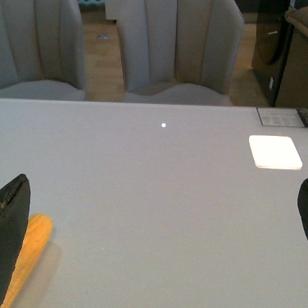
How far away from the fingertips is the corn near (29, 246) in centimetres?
About 38.8cm
